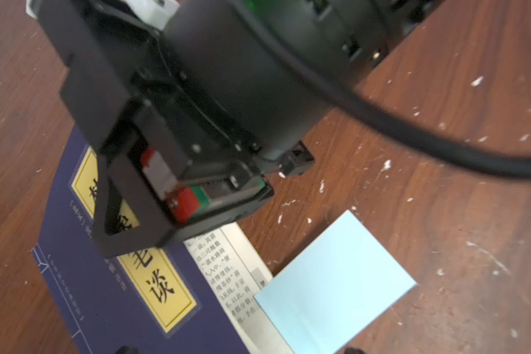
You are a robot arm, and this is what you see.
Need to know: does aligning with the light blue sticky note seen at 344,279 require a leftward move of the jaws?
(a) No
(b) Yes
a
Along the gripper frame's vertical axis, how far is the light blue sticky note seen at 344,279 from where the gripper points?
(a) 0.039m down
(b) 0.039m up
a
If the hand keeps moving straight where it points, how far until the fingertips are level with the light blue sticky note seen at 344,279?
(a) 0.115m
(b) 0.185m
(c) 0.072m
c
